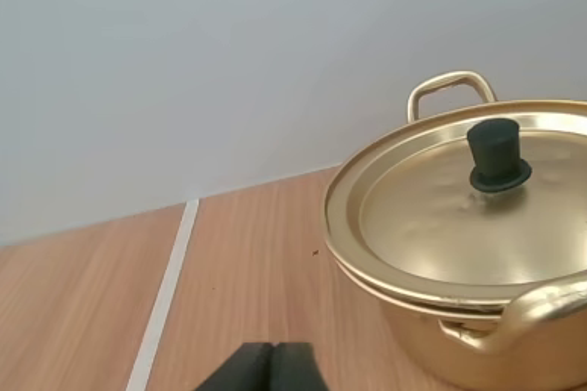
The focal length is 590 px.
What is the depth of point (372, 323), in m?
0.322
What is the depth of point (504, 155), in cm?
25.4
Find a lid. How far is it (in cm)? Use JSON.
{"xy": [443, 217], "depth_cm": 25.9}
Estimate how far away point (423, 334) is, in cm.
24.3
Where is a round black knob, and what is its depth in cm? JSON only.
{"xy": [501, 168], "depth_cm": 25.9}
